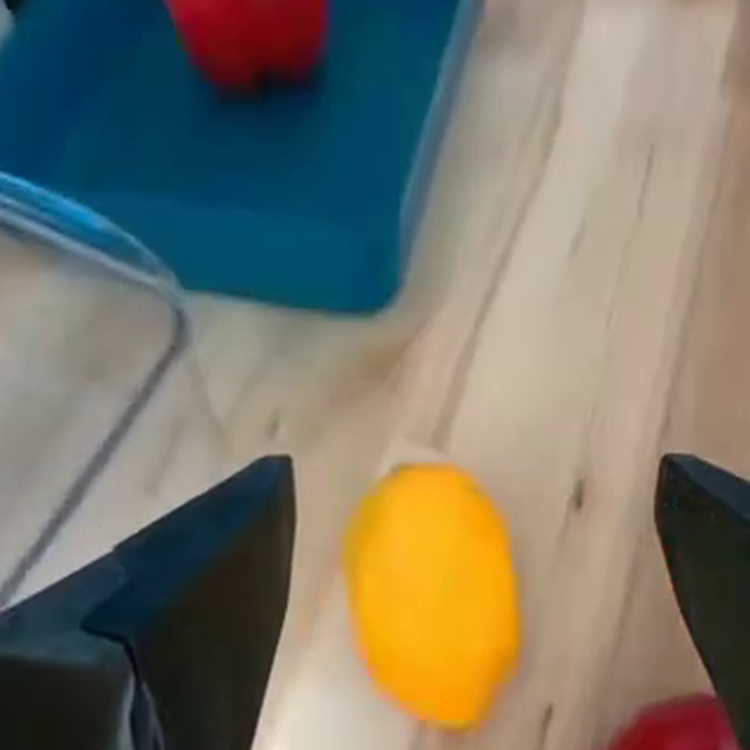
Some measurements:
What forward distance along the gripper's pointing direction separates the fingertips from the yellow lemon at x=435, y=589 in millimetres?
approximately 81 millimeters
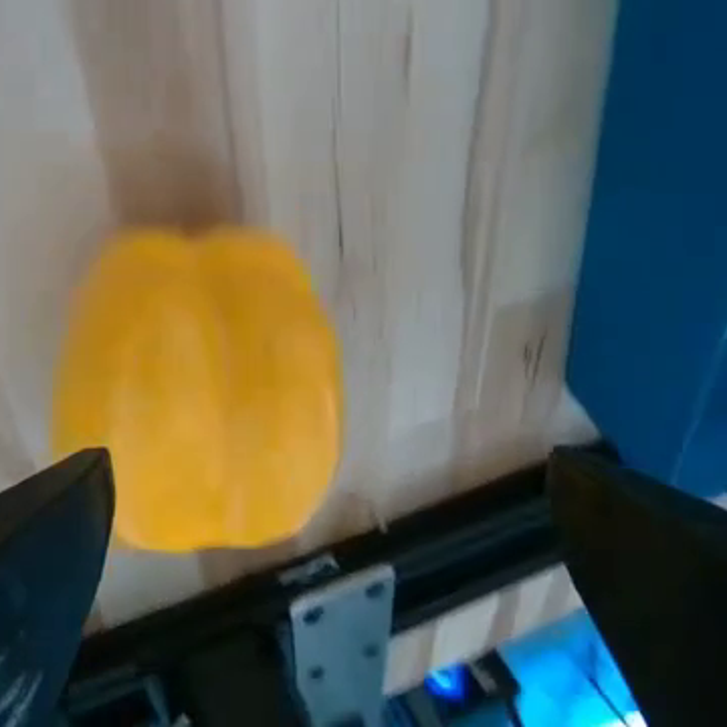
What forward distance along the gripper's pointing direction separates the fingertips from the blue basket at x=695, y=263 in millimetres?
approximately 96 millimeters
